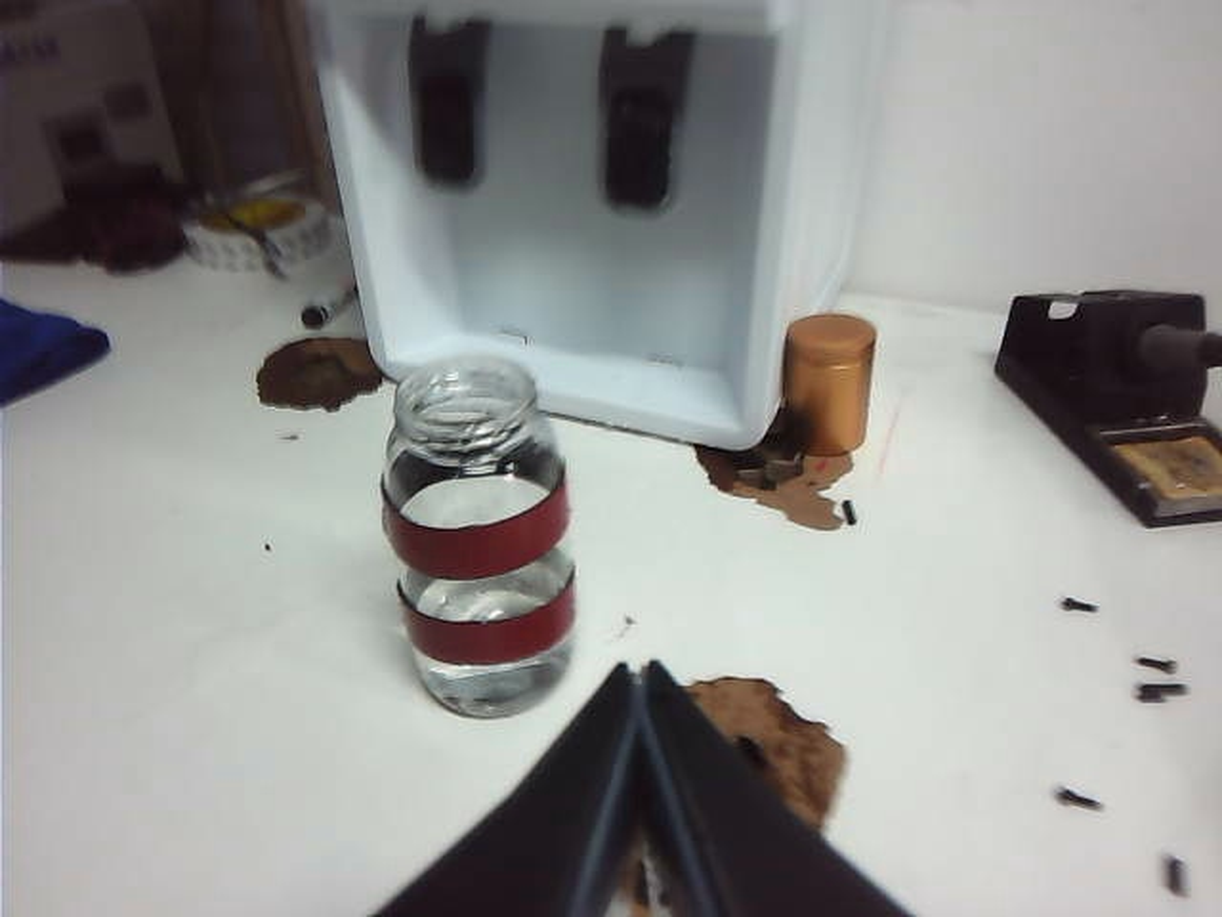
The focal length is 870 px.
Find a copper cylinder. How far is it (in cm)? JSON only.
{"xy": [829, 348], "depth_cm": 44.9}
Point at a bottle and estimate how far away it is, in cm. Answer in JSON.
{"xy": [472, 478], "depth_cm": 27.8}
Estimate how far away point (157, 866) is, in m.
0.286
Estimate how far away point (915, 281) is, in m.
0.635
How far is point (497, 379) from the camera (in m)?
0.289
